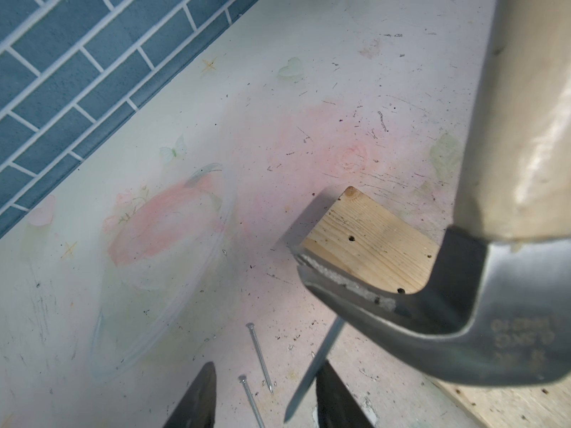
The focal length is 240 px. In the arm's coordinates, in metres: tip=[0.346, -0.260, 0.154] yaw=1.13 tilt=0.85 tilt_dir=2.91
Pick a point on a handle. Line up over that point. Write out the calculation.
Handle: at (541, 144)
Spot straight below the gripper: (301, 342)
Error right in the picture ≈ 0.075 m
Error up in the picture ≈ 0.050 m
Picture right, in the arm's axes = (cos(yaw), sin(yaw)) = (cos(1.13), sin(1.13)) = (0.427, 0.904)
Picture up, in the arm's axes = (-sin(yaw), cos(yaw)) = (-0.904, 0.427)
Move = error right * picture right + error up * picture up = 0.075 * (0.427, 0.904) + 0.050 * (-0.904, 0.427) = (-0.013, 0.089) m
New position = tip + move = (0.346, -0.260) + (-0.013, 0.089) = (0.333, -0.171) m
Distance to move = sqrt((-0.013)^2 + 0.089^2) = 0.090 m
Lined up before moving (within 0.02 m)? 0.090 >= 0.02, so no
